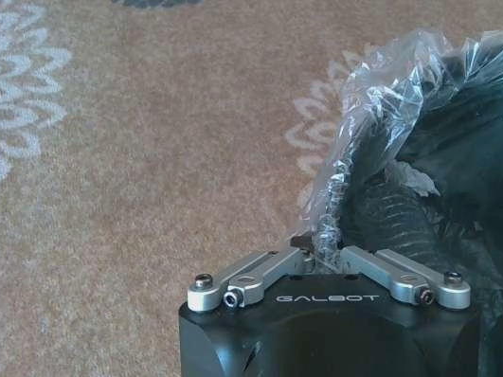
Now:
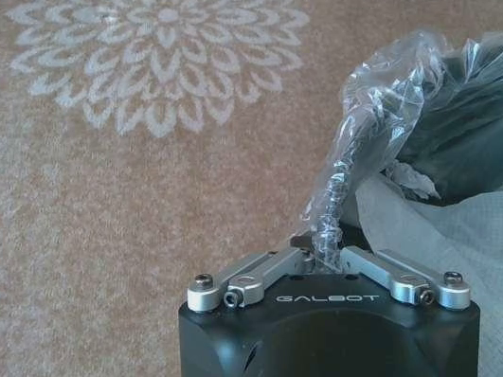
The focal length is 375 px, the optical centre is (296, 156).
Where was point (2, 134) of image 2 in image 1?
out of view
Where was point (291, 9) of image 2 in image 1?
[46, 49]
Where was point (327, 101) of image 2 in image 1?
[101, 152]
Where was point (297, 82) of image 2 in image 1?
[61, 138]
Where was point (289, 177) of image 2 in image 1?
[58, 261]
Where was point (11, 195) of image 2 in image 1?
out of view
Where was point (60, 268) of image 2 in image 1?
out of view
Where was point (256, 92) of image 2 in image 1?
[5, 165]
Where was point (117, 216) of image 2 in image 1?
out of view
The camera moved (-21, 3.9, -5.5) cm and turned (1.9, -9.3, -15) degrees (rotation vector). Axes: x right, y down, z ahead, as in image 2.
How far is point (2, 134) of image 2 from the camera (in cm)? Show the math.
Same point in image 1: out of view, so can't triangulate
Estimated depth ≈ 47.6 cm
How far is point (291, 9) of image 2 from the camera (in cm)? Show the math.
Same point in image 1: (46, 49)
Lens distortion: small
Without the rotation = (46, 49) rotated by (-1.9, 9.3, 15) degrees = (158, 22)
Parallax in x = 158 − 291 = -133 px
Pixels from centre = 158 − 296 = -138 px
Depth = (focal length × move right − pixels from centre × move ahead) ÷ parallax = (375 × (-21) − (-138) × (-5.5)) ÷ (-133) = (-7875 − 759) ÷ (-133) = -8634 ÷ (-133) = 64.9 cm
